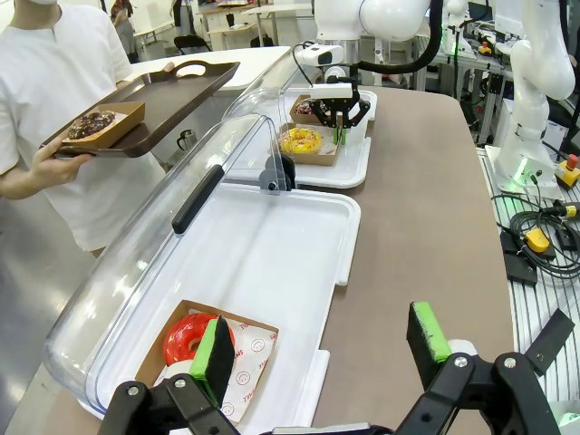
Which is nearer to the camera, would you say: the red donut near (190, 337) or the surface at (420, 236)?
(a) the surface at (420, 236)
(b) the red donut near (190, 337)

b

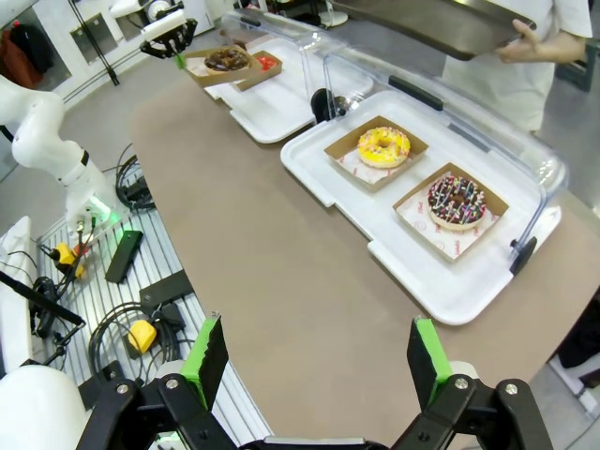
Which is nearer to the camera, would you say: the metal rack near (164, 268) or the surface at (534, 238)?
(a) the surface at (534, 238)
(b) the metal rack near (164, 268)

a

